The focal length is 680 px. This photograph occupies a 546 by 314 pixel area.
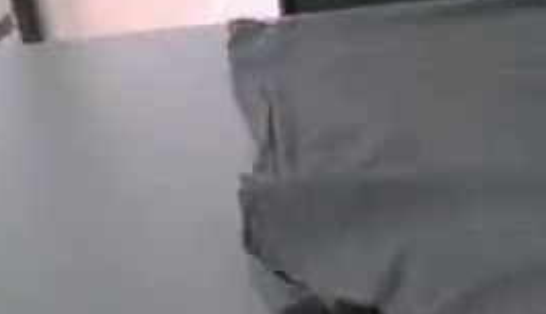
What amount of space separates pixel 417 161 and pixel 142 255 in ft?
0.48

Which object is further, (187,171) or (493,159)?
(187,171)

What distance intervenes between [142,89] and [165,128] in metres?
0.09

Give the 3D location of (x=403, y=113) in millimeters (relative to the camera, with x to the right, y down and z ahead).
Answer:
(80, -26, 412)

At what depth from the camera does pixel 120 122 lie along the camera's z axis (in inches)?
18.20

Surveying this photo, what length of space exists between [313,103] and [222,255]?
0.564ft

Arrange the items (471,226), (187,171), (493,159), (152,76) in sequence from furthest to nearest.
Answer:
(152,76), (187,171), (493,159), (471,226)

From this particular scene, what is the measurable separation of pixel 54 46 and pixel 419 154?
0.44m

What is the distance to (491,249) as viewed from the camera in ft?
0.90

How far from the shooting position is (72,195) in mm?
367

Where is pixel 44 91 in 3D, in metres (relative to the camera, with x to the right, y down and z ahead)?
(-0.183, -0.053, 0.544)

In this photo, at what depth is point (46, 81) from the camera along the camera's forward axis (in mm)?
567

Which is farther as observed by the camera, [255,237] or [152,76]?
[152,76]

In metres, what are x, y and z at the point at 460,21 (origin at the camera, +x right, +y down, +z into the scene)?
(0.163, -0.117, 0.581)

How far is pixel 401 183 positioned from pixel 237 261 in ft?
0.30

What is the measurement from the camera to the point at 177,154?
0.40 metres

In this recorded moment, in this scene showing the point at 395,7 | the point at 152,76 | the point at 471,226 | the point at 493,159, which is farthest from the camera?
the point at 395,7

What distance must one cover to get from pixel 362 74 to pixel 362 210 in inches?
7.53

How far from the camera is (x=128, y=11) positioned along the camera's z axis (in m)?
1.81

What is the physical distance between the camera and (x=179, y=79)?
532mm

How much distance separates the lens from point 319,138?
0.39 m

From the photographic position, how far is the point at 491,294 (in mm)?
248

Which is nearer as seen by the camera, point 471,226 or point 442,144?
point 471,226
